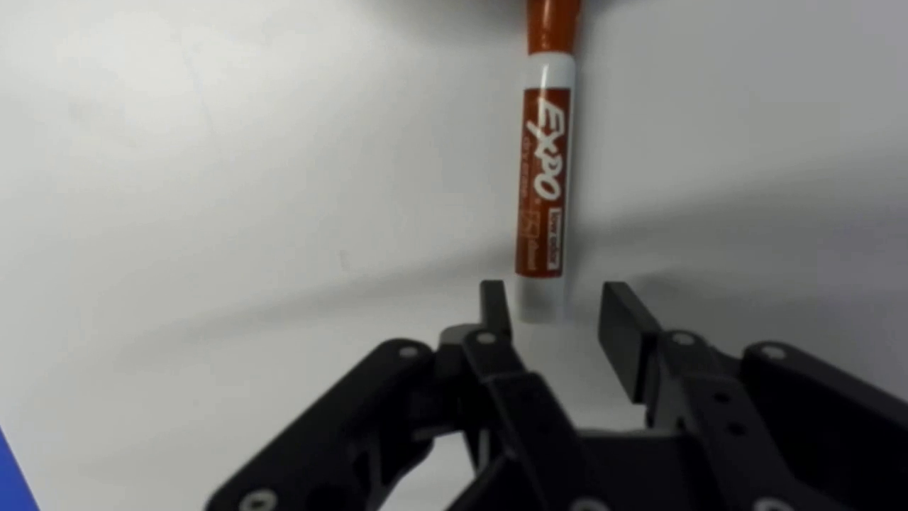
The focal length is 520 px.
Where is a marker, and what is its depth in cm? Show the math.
Pixel: (534, 295)
Endpoints: (521, 159), (570, 162)
Size in the image = sqrt((570 - 521)**2 + (162 - 159)**2) = 49 px
Actual size ~ 1.6 cm
Depth = focal length * actual size / size in the image = 520 * 1.6 / 49 = 17.0 cm
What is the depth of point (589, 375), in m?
0.201
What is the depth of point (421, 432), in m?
0.119
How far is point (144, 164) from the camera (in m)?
0.188
